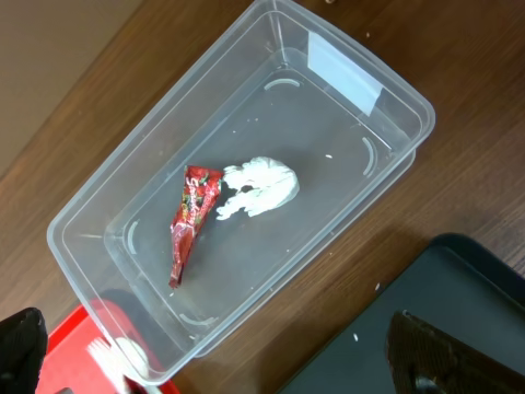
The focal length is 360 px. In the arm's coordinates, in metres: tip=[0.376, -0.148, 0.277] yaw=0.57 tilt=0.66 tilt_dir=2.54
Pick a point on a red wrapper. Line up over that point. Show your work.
Red wrapper: at (202, 178)
Spot straight below the gripper: (297, 276)
Offset right in the image ≈ -0.096 m
Offset up in the image ≈ 0.103 m
Image right, in the arm's axes = (cos(yaw), sin(yaw)) = (cos(0.57), sin(0.57)) = (0.842, 0.540)
Image up, in the arm's axes = (-sin(yaw), cos(yaw)) = (-0.540, 0.842)
Move = offset right × image right + offset up × image up = -0.096 × (0.842, 0.540) + 0.103 × (-0.540, 0.842) = (-0.136, 0.035) m
Target = tip + move = (0.376, -0.148) + (-0.136, 0.035) = (0.240, -0.113) m
Length of the move = √((-0.136)² + 0.035²) = 0.140 m
Lined up before moving (within 0.02 m)? 0.140 ≥ 0.02, so no
